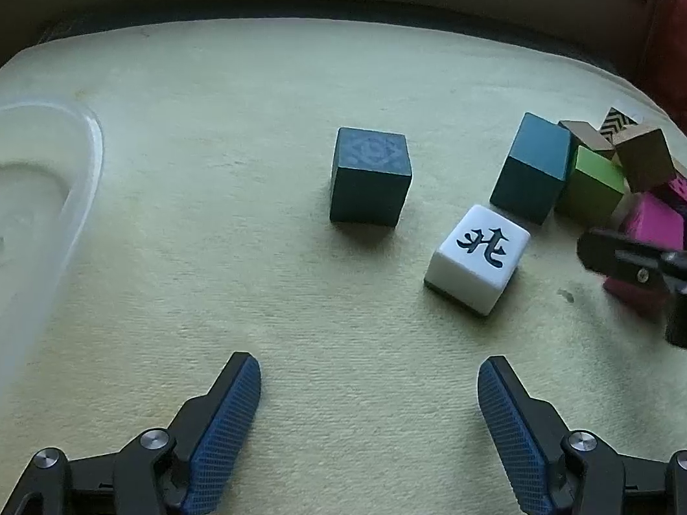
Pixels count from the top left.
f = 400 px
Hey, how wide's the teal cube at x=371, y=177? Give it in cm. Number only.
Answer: 3.0
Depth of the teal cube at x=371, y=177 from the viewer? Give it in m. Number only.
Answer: 0.151
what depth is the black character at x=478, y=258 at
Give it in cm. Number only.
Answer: 14.0
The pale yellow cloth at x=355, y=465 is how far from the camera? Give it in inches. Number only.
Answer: 4.2
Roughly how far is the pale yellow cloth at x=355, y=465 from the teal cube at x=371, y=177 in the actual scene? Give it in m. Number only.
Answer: 0.102
